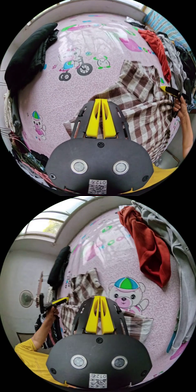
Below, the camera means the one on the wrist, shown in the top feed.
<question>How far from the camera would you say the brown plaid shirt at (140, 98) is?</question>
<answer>The distance between the lens and the brown plaid shirt at (140, 98) is 0.179 m.</answer>
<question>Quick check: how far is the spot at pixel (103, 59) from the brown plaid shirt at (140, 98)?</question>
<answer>distance from the spot at pixel (103, 59) to the brown plaid shirt at (140, 98) is roughly 0.209 m</answer>
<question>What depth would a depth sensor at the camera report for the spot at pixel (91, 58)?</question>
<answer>Seen from the camera, the spot at pixel (91, 58) lies at a depth of 0.211 m.</answer>
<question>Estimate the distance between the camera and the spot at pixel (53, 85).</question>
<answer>The z-distance from the camera to the spot at pixel (53, 85) is 0.197 m.</answer>
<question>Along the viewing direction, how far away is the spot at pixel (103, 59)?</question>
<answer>The spot at pixel (103, 59) is at a depth of 0.212 m.</answer>
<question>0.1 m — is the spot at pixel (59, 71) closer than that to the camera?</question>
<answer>no</answer>
